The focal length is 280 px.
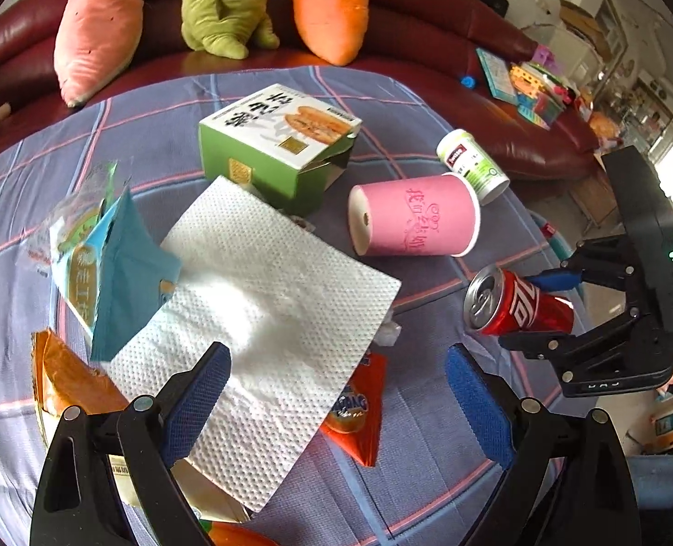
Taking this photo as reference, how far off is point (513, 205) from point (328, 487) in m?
0.399

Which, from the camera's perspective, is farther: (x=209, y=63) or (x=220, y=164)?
(x=209, y=63)

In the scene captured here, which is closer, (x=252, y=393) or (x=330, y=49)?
(x=252, y=393)

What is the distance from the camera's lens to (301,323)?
0.138 metres

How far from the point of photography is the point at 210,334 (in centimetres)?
12.6

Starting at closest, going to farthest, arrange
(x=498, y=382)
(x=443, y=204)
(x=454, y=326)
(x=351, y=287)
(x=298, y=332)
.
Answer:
(x=498, y=382)
(x=298, y=332)
(x=351, y=287)
(x=443, y=204)
(x=454, y=326)

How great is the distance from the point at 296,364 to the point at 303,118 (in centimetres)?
18.0

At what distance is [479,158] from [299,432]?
1.064ft

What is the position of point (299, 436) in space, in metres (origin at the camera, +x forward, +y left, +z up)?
(0.108, 0.016, -0.072)

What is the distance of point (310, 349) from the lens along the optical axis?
13.2cm

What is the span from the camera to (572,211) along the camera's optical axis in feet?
5.168

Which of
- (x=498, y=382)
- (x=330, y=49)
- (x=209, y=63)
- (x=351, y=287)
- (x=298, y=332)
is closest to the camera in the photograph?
(x=498, y=382)

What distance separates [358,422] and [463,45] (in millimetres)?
1471

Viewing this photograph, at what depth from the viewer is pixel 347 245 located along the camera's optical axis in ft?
0.743

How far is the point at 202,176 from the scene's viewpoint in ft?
0.742

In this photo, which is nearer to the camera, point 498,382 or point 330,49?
point 498,382

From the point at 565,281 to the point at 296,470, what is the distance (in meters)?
0.240

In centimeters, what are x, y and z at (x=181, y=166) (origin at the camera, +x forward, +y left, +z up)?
(22.7, 14.8, 10.2)

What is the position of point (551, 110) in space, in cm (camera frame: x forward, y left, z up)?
(102.9, -119.0, 89.7)

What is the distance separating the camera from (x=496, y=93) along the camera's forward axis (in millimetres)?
956

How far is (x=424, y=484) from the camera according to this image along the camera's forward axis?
14.5 cm

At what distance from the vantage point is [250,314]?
135 millimetres

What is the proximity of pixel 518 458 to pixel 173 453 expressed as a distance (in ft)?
0.296
